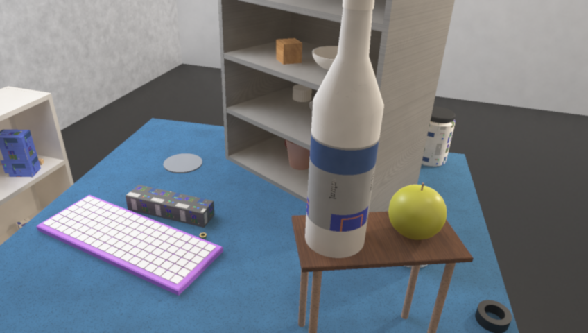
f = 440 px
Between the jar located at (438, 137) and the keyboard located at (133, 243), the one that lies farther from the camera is the jar.
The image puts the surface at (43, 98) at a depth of 1.56 metres.
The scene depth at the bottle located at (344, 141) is 0.46 metres.
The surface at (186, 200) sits 0.93 metres from the camera.
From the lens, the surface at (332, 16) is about 0.78 metres away.
